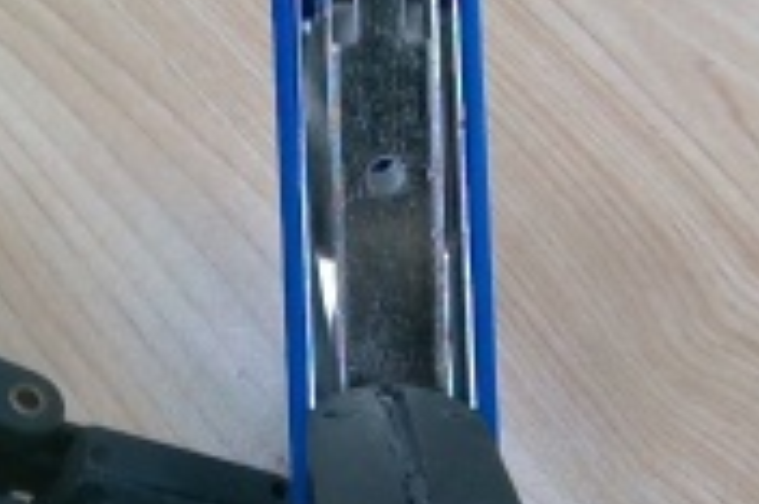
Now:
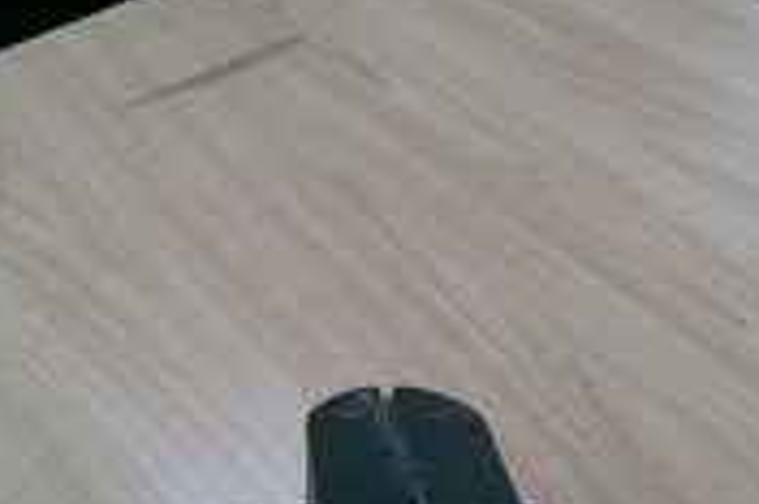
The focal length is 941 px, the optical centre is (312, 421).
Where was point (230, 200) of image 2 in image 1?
out of view
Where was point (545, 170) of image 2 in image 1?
out of view
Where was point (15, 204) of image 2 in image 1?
out of view
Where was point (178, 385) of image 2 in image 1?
[134, 89]
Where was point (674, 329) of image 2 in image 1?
out of view
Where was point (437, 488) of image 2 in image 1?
on the gripper
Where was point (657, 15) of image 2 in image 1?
out of view
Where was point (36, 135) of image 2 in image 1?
out of view
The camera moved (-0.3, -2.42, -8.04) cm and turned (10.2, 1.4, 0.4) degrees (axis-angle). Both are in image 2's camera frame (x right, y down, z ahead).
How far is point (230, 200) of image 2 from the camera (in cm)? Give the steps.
Match in image 1: out of view, so can't triangulate
Depth ≈ 34.8 cm
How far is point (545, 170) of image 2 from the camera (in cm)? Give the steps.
Match in image 1: out of view, so can't triangulate
Depth ≈ 35.4 cm
